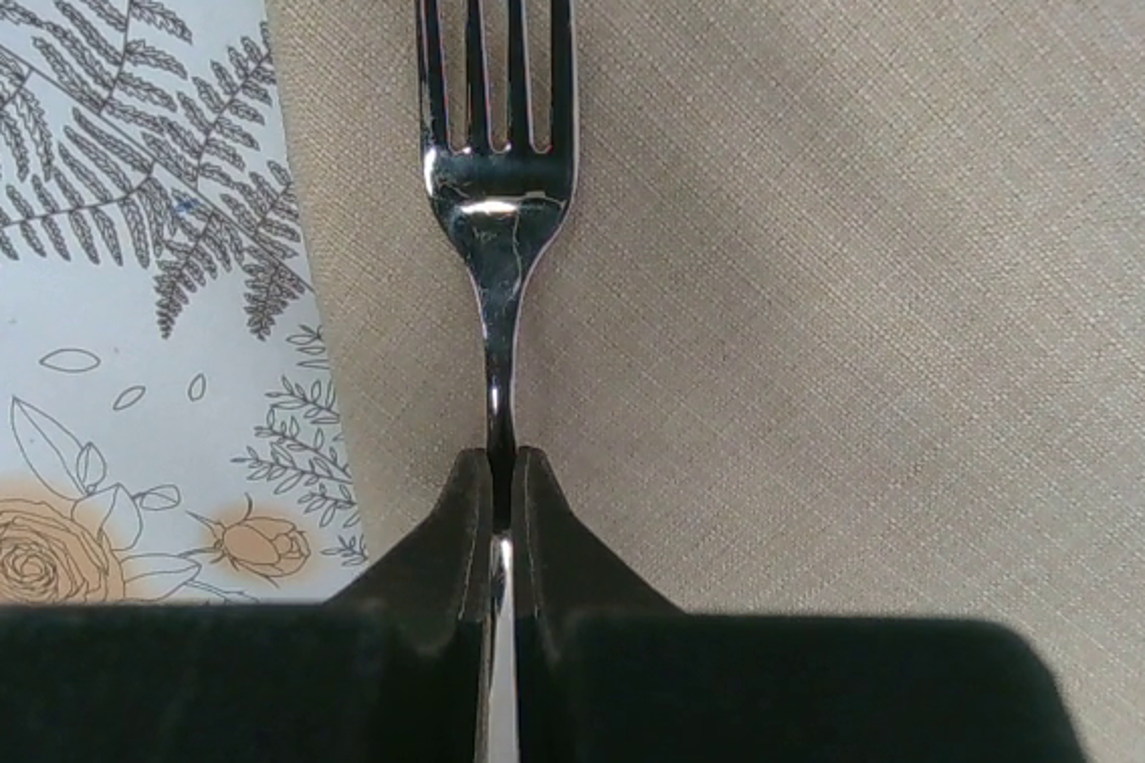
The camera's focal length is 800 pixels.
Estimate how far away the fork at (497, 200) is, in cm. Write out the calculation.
Real size ≈ 2.3 cm
Endpoints: (431, 203), (570, 198)
Size in pixels = √((570 − 431)² + (203 − 198)²) = 139 px
Depth = focal length × real size ÷ size in pixels = 800 × 2.3 ÷ 139 = 13.2 cm
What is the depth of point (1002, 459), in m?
0.155
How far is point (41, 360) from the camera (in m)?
0.160
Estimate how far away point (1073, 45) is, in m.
0.125
